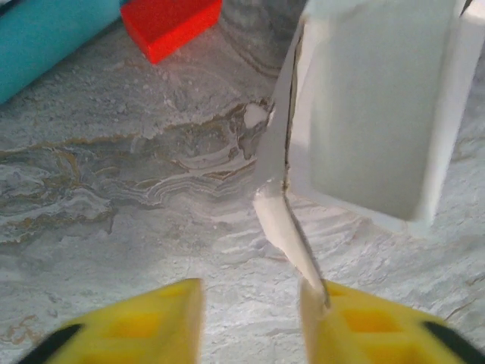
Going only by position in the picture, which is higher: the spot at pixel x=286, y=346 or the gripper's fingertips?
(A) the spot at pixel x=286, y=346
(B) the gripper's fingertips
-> B
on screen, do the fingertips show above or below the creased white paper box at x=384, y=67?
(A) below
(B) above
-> A
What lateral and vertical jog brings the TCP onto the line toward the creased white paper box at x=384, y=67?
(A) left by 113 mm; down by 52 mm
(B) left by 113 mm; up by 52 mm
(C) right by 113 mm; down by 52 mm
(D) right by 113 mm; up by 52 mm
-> D
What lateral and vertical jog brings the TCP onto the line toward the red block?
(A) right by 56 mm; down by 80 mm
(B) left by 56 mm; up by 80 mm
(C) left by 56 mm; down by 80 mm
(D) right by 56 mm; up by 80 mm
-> B
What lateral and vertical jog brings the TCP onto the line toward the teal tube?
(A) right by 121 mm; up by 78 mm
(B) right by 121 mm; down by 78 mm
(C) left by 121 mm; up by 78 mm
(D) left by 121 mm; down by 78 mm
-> C
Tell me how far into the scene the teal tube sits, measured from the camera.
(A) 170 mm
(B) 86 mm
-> A
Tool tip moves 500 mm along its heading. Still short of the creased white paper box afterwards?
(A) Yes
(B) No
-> B
